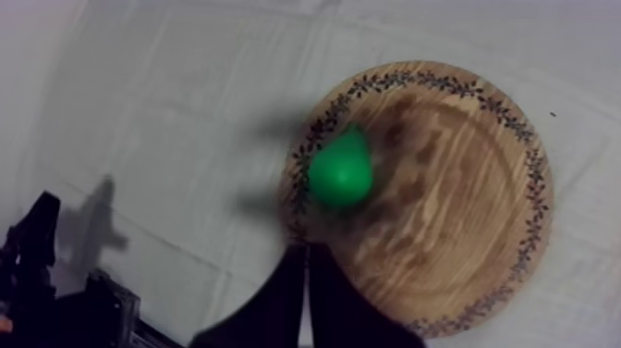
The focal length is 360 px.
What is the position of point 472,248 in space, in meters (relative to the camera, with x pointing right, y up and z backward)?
(0.165, -0.079, -0.362)

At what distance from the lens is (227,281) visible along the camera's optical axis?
1.359 feet

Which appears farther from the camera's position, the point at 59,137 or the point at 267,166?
the point at 59,137

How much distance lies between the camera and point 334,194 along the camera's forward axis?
1.133 ft

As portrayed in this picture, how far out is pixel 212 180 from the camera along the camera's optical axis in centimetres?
42.6

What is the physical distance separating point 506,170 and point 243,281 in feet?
1.080

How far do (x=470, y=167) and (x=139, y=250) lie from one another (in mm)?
435

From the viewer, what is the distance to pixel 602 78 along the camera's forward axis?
0.346 meters

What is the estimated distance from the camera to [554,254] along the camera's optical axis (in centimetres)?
34.6

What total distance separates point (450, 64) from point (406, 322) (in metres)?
0.296

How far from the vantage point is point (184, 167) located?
435 mm

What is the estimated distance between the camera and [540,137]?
359 millimetres

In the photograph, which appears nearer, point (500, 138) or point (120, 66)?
point (500, 138)

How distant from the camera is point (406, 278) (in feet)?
1.223

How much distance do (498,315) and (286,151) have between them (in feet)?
1.022

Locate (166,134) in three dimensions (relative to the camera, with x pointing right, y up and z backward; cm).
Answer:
(-20.4, 5.4, -44.4)

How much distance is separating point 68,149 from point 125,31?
8.34 inches

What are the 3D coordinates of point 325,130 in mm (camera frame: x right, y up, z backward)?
(6, 50, -398)

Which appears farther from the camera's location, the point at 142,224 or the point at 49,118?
the point at 49,118

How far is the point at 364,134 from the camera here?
393 millimetres

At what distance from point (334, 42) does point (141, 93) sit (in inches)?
10.98
